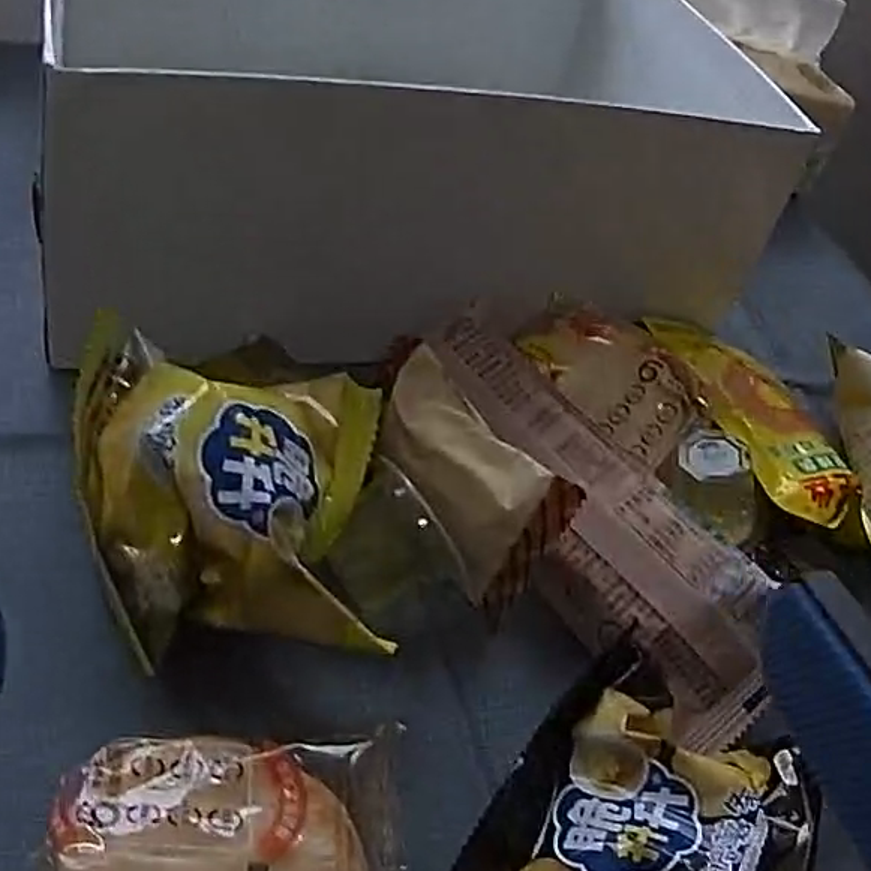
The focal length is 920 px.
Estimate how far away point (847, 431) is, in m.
0.351
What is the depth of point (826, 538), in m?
0.327
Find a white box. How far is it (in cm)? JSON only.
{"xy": [318, 125], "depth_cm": 27.6}
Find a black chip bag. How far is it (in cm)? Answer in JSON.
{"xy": [627, 855], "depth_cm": 19.8}
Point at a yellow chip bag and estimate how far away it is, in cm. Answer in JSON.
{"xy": [210, 490], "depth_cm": 22.1}
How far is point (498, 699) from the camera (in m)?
0.260
